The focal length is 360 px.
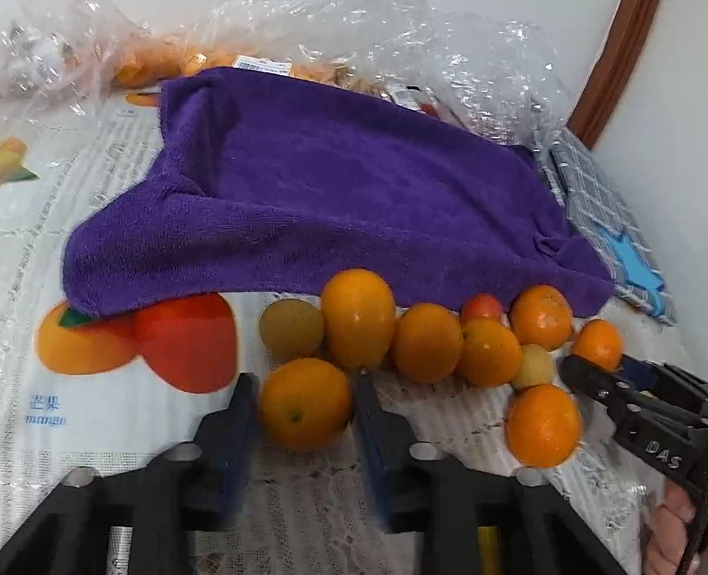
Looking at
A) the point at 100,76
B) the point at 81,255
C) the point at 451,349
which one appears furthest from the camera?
the point at 100,76

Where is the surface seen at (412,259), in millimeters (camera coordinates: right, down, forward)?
(27, -13, 167)

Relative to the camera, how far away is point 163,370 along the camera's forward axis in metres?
0.115

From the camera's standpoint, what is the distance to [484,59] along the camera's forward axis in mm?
354

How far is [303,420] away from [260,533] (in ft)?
0.142

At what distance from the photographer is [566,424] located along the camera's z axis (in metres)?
0.137

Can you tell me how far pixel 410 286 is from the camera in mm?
174

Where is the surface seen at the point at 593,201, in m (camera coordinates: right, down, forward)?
(0.338, -0.117, 0.409)

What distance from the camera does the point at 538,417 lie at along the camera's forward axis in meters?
0.141

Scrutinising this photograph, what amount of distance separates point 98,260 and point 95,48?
0.728 ft

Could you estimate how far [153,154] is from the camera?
19.7 centimetres

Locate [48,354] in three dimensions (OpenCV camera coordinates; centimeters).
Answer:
(-11.3, 2.5, 9.7)

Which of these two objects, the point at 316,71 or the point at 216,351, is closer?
the point at 216,351

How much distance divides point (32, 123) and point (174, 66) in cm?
16.4

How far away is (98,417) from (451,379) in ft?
0.498

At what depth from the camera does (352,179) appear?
0.798 feet

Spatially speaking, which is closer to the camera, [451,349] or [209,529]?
[209,529]

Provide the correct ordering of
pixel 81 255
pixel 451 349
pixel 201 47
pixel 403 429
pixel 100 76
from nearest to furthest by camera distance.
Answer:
pixel 403 429 < pixel 81 255 < pixel 451 349 < pixel 100 76 < pixel 201 47

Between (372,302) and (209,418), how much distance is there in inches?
3.08

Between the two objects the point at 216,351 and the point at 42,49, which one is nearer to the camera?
the point at 216,351

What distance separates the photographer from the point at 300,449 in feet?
0.344

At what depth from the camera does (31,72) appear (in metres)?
0.164

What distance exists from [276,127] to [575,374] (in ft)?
0.904
